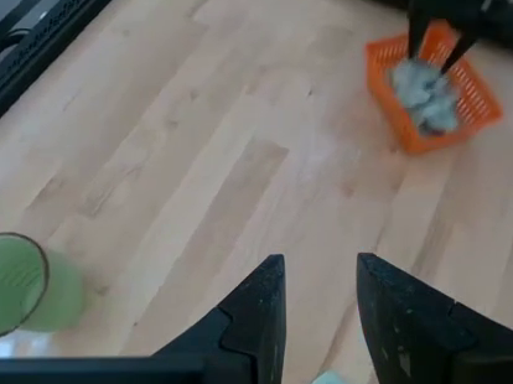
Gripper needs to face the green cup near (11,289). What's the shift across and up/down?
left by 10.9 in / down by 6.5 in
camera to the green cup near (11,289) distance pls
15.4 in
